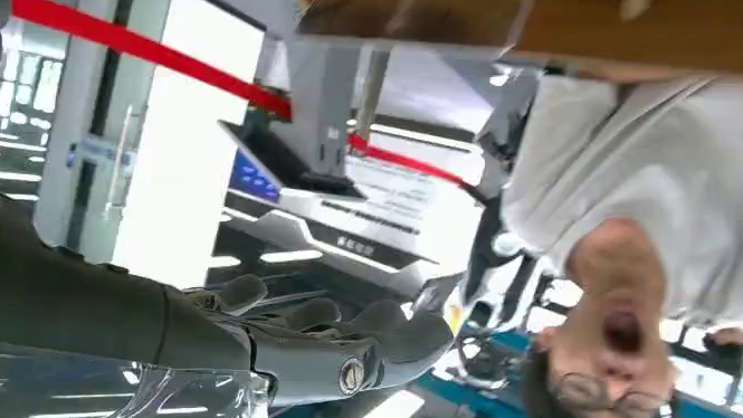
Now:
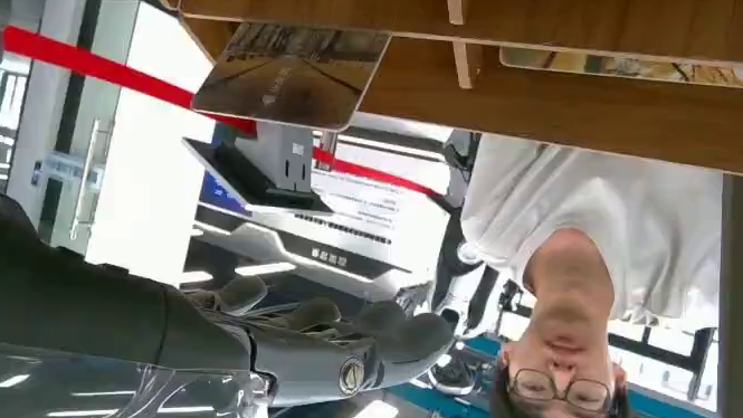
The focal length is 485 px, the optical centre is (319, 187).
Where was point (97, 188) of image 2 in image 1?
[130, 171]
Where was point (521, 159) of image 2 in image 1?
[574, 141]
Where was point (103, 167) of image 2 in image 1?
[135, 150]
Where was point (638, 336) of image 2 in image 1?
[676, 336]
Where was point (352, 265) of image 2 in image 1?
[378, 255]
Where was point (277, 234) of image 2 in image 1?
[304, 221]
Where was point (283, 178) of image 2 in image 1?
[318, 162]
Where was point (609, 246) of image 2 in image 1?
[665, 238]
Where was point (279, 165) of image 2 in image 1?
[314, 150]
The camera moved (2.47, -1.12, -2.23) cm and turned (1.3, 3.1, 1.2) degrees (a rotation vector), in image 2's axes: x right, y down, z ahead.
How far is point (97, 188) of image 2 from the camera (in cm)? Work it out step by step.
Match in image 1: (130, 171)
Lens distortion: small
Without the rotation = (130, 171) rotated by (-1.3, -3.1, -1.2) degrees = (99, 186)
Parallax in x = 99 - 97 = 2 px, too small to triangulate
Depth by eye ≈ 312.4 cm
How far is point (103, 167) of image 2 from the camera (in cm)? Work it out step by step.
Match in image 1: (135, 150)
Lens distortion: small
Without the rotation = (135, 150) rotated by (-1.3, -3.1, -1.2) degrees = (104, 165)
Parallax in y = 165 - 167 = -2 px, too small to triangulate
Depth by eye ≈ 311.2 cm
